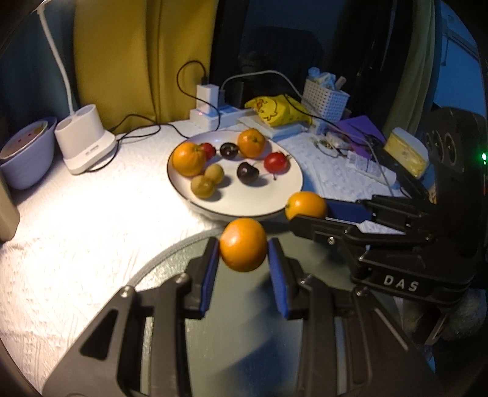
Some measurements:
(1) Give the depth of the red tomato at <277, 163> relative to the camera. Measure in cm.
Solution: About 25.8 cm
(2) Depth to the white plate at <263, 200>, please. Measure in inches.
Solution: About 9.1 in
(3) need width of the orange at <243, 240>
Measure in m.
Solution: About 0.030 m
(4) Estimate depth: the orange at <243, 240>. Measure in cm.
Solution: About 11.0 cm
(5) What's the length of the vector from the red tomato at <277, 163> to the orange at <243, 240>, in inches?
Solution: About 6.8 in
